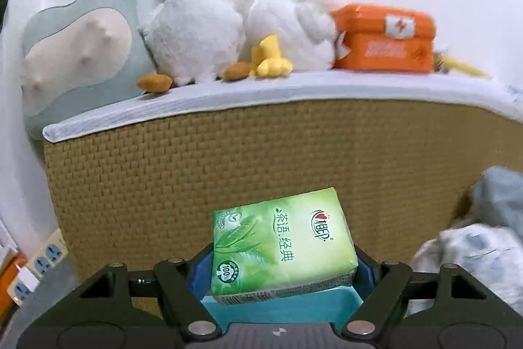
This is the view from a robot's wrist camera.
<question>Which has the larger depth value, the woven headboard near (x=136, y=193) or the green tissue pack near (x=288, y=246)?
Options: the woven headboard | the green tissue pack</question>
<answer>the woven headboard</answer>
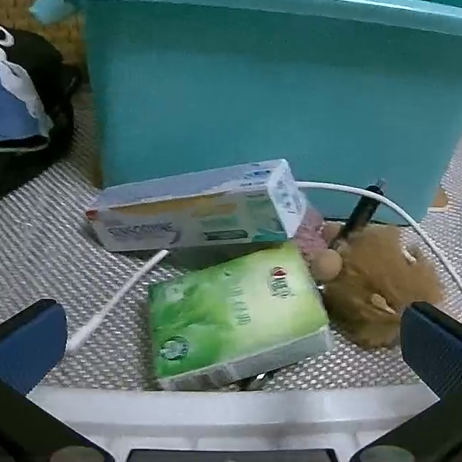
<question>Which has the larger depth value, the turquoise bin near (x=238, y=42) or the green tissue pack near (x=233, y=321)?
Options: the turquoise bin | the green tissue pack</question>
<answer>the turquoise bin</answer>
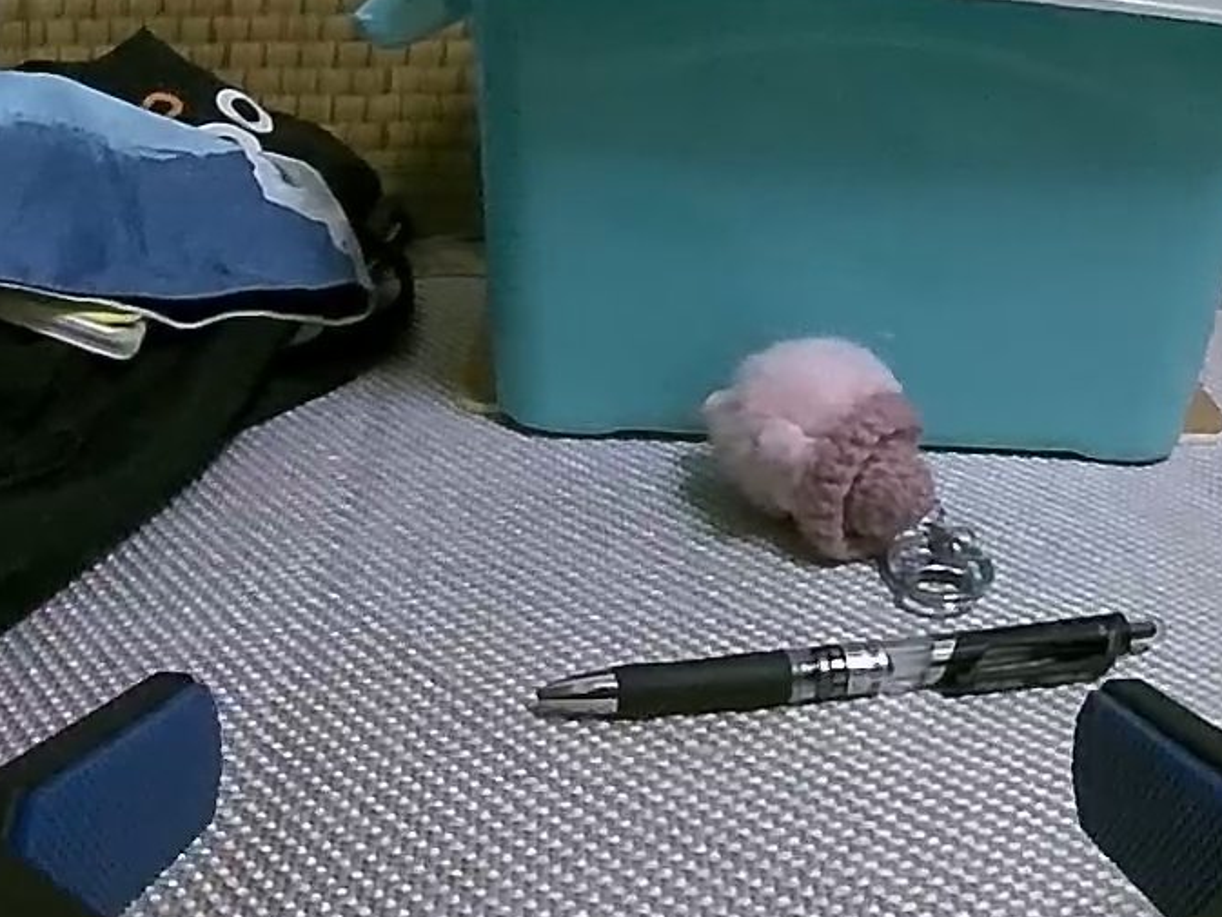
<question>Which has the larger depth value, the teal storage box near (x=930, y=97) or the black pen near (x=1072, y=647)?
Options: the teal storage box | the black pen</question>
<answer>the teal storage box</answer>
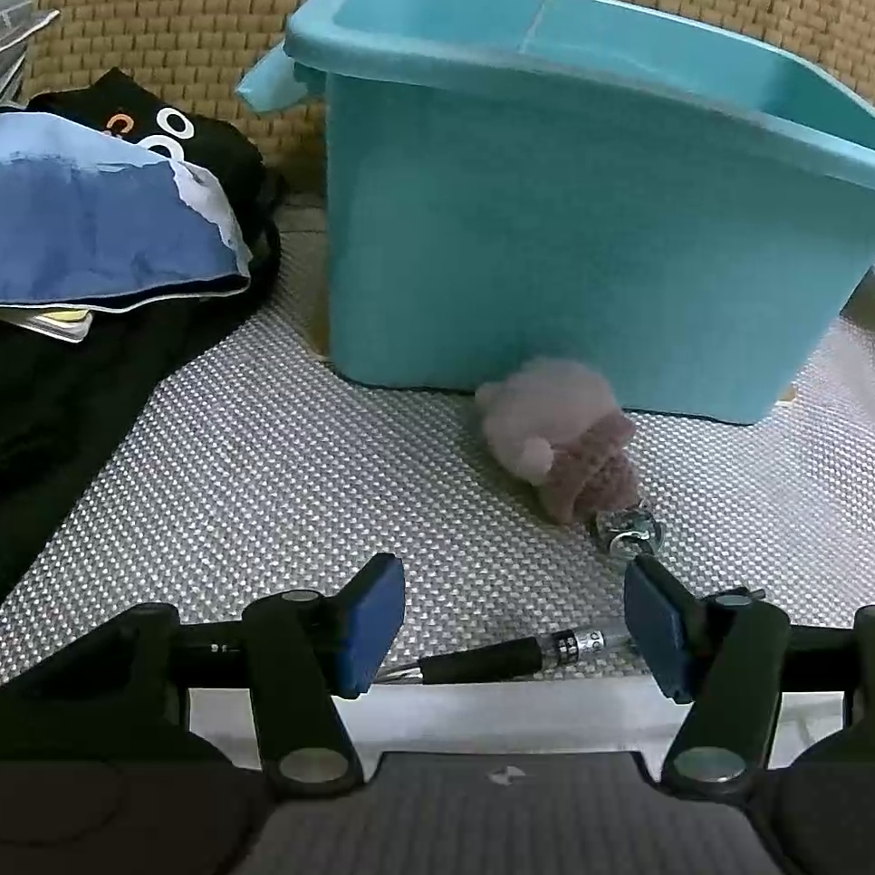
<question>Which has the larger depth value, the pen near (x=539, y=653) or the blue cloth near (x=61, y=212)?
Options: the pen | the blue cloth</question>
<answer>the blue cloth</answer>
